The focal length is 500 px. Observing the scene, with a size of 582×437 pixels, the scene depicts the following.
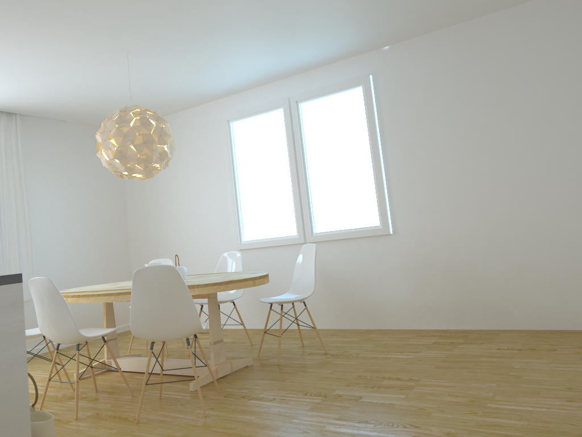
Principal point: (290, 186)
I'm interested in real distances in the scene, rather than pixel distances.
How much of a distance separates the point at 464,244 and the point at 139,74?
135 inches

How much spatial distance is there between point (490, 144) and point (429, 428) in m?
2.70

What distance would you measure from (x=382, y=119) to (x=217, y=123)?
211cm

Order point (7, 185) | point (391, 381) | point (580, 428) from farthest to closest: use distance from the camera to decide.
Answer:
point (7, 185), point (391, 381), point (580, 428)

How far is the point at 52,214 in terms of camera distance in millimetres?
5973

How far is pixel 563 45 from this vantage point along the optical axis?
4073 millimetres

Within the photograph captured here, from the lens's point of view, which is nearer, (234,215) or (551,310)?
(551,310)

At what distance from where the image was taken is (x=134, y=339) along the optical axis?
586cm

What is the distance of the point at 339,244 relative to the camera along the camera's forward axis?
5119mm

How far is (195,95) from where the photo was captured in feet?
19.0

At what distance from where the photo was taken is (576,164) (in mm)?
4002

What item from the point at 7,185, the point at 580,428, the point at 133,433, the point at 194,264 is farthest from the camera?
the point at 194,264

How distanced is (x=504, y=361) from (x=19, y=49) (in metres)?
4.30

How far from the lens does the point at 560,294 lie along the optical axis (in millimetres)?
4041

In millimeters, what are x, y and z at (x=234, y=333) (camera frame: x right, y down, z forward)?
(-623, 1610, 5538)

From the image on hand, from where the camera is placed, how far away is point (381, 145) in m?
4.90

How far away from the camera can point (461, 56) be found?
177 inches

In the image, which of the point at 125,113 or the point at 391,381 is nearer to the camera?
the point at 391,381

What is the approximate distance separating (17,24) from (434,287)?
13.1 feet

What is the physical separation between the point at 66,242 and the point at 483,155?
480 cm

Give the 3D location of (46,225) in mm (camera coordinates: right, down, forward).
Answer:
(-2862, 449, 5897)

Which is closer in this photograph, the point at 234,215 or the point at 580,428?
the point at 580,428

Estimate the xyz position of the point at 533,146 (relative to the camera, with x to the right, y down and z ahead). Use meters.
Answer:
(2.02, -0.33, 4.17)
